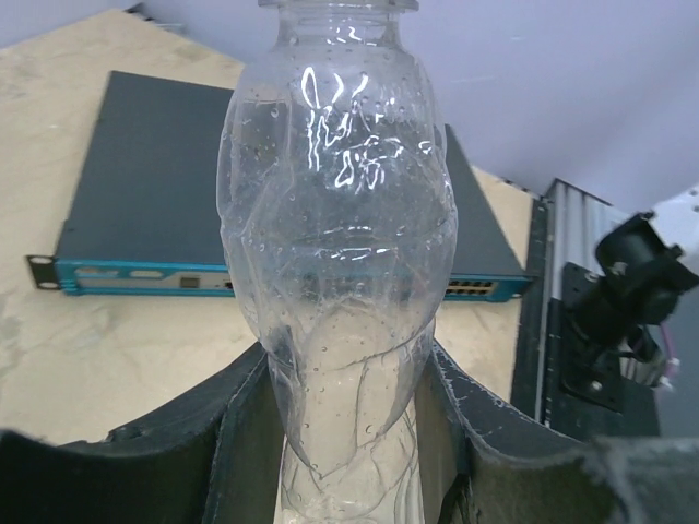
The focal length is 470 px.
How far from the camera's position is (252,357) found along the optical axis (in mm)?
118

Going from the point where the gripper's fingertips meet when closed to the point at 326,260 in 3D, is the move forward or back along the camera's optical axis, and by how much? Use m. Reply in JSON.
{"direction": "back", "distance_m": 0.060}

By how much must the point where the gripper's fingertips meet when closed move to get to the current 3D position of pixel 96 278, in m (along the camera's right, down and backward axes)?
(-0.208, -0.011, -0.248)

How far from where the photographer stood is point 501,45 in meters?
0.639

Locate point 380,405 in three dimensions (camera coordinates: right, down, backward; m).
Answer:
(0.007, 0.032, -0.105)

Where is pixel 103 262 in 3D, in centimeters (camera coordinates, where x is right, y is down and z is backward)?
(-19.5, 0.0, -38.5)

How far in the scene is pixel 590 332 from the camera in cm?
50.0

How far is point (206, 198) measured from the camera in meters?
0.461

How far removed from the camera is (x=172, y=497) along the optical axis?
6.2 cm

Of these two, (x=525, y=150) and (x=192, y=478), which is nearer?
(x=192, y=478)

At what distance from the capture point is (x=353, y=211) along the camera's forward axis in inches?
3.46

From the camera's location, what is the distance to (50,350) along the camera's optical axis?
0.371 m

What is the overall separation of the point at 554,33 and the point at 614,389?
45.6cm

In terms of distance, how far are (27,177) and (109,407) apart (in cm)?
26.6

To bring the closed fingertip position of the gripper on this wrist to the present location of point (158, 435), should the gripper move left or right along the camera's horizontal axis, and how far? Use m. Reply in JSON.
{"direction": "left", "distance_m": 0.031}

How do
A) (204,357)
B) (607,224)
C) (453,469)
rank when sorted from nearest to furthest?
(453,469) < (204,357) < (607,224)

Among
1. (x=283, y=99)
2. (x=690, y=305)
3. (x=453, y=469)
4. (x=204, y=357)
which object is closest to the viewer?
(x=453, y=469)

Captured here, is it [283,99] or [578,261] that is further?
[578,261]

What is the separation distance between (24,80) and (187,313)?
385mm

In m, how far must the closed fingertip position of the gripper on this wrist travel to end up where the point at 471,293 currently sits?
0.384

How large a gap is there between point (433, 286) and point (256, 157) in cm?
4.4

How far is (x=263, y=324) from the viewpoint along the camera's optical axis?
97 millimetres

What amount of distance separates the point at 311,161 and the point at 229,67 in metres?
0.707

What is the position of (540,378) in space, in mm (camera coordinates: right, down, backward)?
(198, 120, -475)

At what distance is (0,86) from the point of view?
0.556 m

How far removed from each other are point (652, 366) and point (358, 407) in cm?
52.9

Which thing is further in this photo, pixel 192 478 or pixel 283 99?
pixel 283 99
